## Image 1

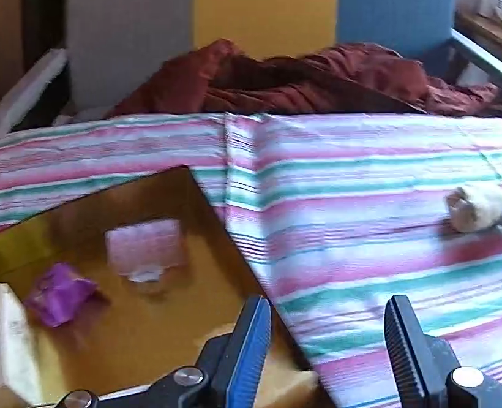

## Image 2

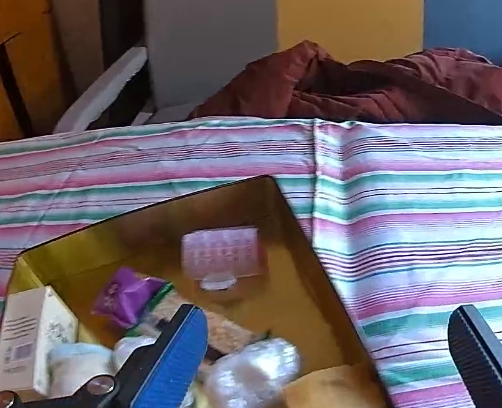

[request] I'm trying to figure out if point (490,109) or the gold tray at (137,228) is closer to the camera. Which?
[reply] It looks like the gold tray at (137,228) is nearer.
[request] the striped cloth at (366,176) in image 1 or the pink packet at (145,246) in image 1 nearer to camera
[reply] The nearer one is the pink packet.
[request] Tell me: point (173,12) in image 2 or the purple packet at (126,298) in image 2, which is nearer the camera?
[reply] The purple packet at (126,298) in image 2 is nearer.
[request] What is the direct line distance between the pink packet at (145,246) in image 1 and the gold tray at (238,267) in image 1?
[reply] Approximately 84 mm.
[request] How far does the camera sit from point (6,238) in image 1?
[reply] The depth is 313 mm.
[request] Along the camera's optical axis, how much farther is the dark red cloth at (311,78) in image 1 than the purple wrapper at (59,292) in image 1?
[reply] The dark red cloth at (311,78) in image 1 is 328 mm farther back.
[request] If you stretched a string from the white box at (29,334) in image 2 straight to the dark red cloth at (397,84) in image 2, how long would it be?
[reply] The distance is about 595 mm.
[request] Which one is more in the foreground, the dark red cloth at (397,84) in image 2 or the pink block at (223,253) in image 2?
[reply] The pink block is the nearer one.
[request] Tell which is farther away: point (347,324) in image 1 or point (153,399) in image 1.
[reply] Point (347,324) in image 1 is more distant.
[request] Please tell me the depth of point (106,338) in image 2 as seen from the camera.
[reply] 302 mm, roughly.
